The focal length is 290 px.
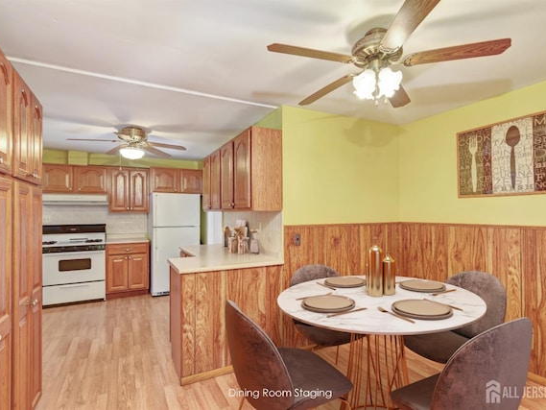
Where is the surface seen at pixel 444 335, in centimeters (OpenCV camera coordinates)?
(116, 88, 190)

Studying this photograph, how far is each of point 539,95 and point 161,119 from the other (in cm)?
350

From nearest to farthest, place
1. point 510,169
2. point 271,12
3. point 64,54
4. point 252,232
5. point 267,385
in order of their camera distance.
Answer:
1. point 267,385
2. point 271,12
3. point 64,54
4. point 510,169
5. point 252,232

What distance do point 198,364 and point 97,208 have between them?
148 inches

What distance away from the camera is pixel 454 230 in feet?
9.24

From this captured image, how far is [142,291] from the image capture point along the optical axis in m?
4.84

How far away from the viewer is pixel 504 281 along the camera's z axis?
2.43 metres

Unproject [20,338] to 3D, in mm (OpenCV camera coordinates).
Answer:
(-1407, 745, 1643)

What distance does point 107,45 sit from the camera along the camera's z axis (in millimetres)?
1805

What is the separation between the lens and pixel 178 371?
239 centimetres

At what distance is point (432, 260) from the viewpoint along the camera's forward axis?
3.02 m

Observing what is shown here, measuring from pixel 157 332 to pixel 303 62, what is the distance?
3149mm

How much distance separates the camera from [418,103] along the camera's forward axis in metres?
2.71

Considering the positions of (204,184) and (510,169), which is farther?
(204,184)

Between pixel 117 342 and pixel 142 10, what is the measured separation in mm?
3047

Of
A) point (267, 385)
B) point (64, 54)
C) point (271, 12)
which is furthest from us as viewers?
point (64, 54)

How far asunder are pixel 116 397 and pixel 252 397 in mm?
1404

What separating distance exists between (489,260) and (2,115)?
353 cm

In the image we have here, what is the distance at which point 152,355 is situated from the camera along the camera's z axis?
2759 mm

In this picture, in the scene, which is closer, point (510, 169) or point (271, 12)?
point (271, 12)

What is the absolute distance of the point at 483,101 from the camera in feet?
8.54

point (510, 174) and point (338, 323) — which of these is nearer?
point (338, 323)

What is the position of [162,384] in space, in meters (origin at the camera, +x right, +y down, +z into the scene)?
(-0.87, 1.42, 2.29)
